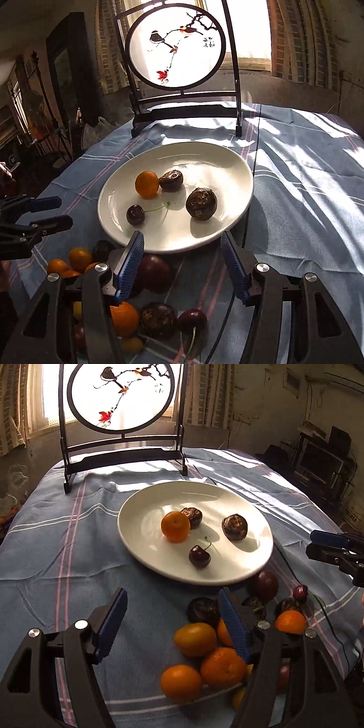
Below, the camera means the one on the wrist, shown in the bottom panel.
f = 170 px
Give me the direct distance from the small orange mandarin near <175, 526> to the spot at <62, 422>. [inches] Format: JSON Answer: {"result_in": 16.7}
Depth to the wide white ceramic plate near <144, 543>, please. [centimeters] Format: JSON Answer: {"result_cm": 24.7}
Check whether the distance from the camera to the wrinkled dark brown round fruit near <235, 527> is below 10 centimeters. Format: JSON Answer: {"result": false}
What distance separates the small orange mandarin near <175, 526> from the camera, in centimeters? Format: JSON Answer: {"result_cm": 24.8}
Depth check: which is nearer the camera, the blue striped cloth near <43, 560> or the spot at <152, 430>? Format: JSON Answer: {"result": "blue striped cloth near <43, 560>"}
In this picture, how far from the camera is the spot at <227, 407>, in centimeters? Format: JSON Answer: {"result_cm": 83.8}
